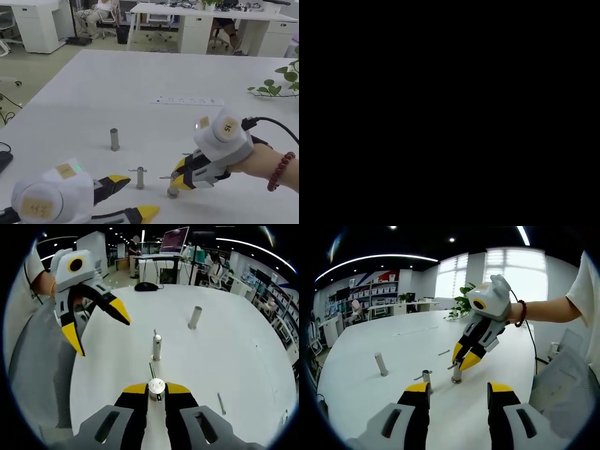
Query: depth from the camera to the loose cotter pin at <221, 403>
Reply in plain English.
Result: 13.1 cm.
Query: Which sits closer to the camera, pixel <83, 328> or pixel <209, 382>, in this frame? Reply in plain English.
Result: Pixel <209, 382>.
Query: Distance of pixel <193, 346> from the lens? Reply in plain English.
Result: That's 22.1 cm.
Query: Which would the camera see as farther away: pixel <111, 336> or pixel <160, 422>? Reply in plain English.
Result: Pixel <111, 336> sits farther back.
